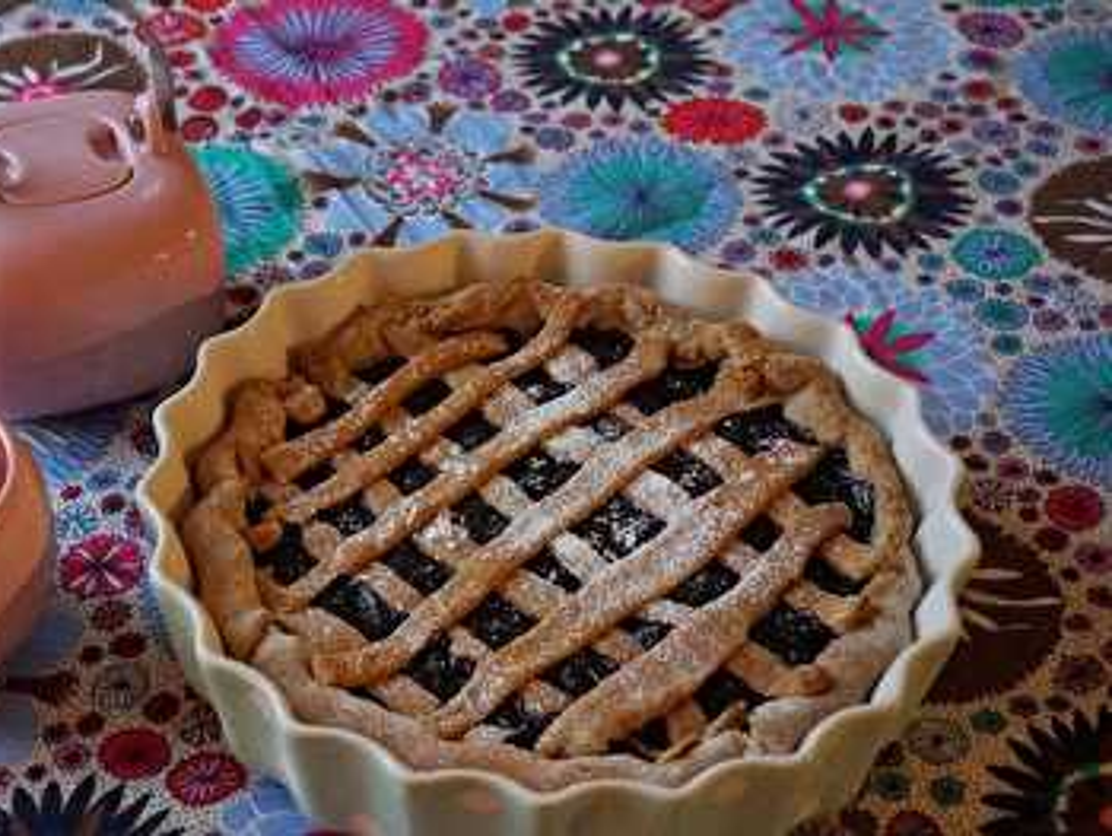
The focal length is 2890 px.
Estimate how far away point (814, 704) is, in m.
0.880
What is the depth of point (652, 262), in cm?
102.2
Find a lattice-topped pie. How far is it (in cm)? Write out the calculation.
Location: (554, 538)
Edges: (192, 507), (916, 570)
Size in pixels = √((916 − 192)² + (570 − 507)²) = 727 px
Real size ≈ 23.8 cm
Distance = focal length × real size / size in pixels = 2890 × 23.8 / 727 = 94.6 cm
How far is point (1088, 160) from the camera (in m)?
1.139
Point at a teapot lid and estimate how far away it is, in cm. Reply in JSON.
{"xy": [55, 160], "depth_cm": 101.9}
